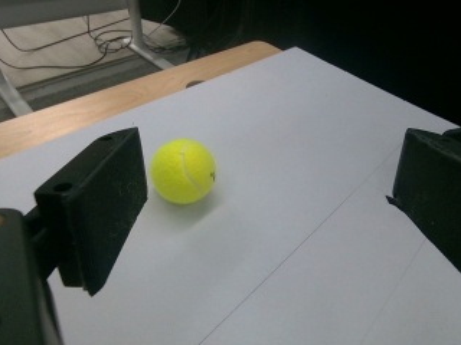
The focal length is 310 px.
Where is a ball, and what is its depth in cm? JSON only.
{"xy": [183, 171], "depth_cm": 29.1}
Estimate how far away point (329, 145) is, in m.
0.441
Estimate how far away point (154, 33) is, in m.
2.116
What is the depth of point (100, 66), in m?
1.794
